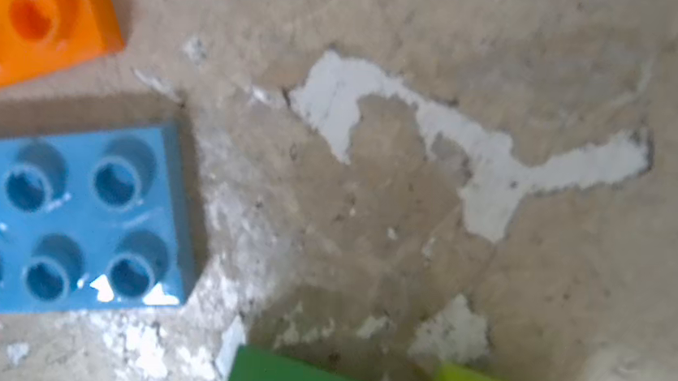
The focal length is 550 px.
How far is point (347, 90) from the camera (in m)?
0.097
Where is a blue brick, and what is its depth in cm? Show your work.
Position in the image: (41, 221)
Opposite edges: (6, 139), (21, 311)
Span in pixels = √((21 − 6)² + (311 − 139)²) = 173 px
True span ≈ 3.1 cm
Depth = focal length × true span / span in pixels = 550 × 3.1 / 173 = 9.9 cm
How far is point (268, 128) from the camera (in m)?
0.100
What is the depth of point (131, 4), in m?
0.097
